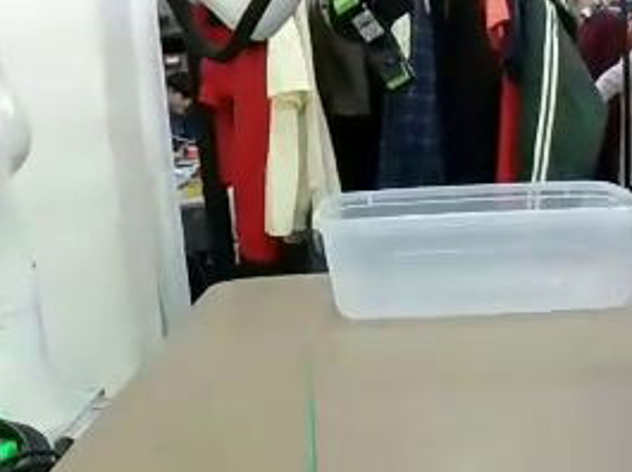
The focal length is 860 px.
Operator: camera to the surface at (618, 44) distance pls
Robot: Around 328.3cm.
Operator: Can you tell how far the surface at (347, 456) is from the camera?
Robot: Around 50.2cm.
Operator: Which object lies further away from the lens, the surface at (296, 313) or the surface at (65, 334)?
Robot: The surface at (65, 334).
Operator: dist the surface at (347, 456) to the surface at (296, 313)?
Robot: Around 36.9cm.
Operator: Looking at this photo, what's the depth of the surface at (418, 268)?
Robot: Around 79.2cm.
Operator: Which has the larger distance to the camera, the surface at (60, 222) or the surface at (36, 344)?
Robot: The surface at (60, 222).
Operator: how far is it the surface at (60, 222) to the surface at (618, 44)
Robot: Around 235.2cm.
